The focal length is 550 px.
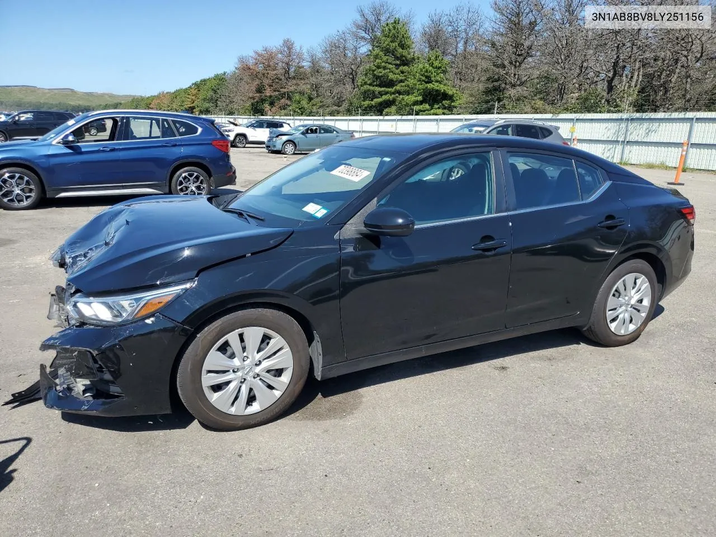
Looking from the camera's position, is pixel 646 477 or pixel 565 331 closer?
pixel 646 477

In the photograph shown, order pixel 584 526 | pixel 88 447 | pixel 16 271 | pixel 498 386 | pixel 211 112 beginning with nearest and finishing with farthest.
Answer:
pixel 584 526, pixel 88 447, pixel 498 386, pixel 16 271, pixel 211 112

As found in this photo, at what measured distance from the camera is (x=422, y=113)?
42.4 metres

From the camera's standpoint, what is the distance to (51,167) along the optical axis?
938 centimetres

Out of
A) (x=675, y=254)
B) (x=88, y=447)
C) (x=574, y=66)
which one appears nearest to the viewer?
(x=88, y=447)

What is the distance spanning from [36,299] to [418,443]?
4.05m

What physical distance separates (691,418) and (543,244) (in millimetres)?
1405

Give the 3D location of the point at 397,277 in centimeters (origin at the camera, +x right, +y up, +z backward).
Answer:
(24, -6, -337)

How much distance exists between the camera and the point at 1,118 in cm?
2795

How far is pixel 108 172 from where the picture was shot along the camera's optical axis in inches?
376

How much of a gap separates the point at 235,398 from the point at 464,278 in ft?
5.28

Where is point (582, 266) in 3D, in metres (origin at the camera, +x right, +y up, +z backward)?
(1.64, 0.01, -4.04)

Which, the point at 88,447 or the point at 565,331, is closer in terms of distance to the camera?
the point at 88,447

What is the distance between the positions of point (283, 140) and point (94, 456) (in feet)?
80.3

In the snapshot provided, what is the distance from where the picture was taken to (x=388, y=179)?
350 cm

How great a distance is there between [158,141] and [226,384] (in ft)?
26.0

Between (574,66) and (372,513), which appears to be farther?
(574,66)

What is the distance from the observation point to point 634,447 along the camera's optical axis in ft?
10.1

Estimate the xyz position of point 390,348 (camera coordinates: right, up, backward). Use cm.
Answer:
(20, -50, -346)

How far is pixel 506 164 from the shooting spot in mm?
3902

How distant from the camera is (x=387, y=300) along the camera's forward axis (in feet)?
11.0

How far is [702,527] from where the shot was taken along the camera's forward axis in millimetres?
2467

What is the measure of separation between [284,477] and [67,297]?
157 cm
